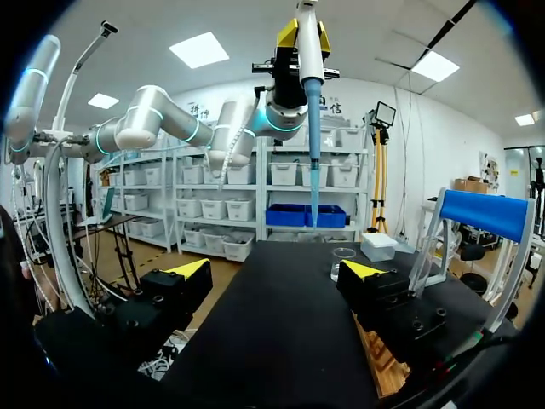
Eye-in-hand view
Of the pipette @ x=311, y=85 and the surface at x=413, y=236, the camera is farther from the surface at x=413, y=236.
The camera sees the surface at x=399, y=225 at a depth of 2.23 meters.
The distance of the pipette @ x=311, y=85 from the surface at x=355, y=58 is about 2.46 meters.
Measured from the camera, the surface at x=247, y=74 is 2.23 meters away.
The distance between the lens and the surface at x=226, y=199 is 2.43 meters.
